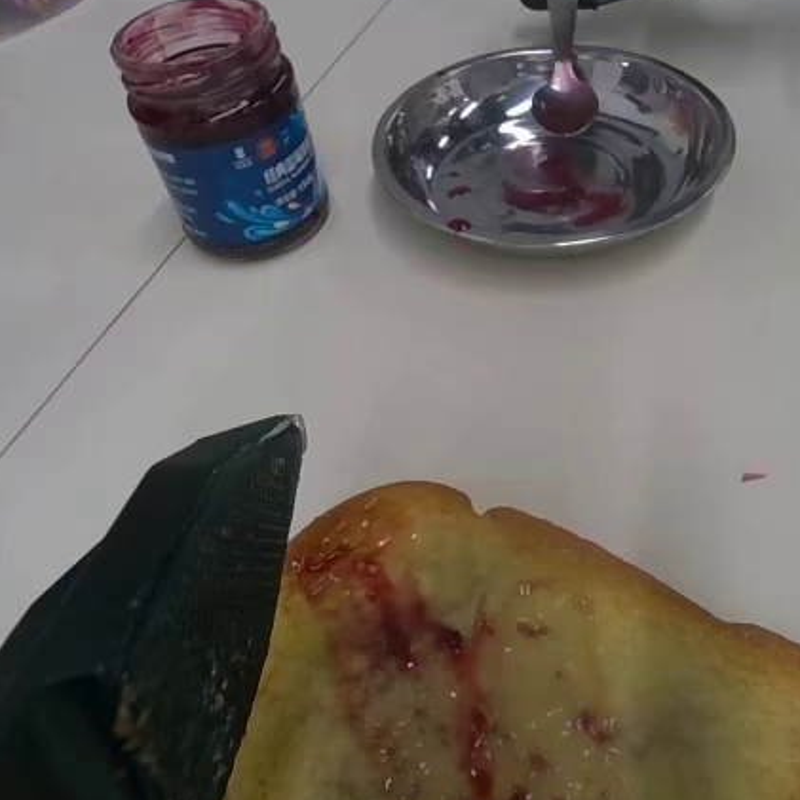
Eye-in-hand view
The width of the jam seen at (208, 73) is 5.5 centimeters.
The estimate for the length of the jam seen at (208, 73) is 9.3 centimeters.
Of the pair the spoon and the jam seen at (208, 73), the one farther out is the spoon.
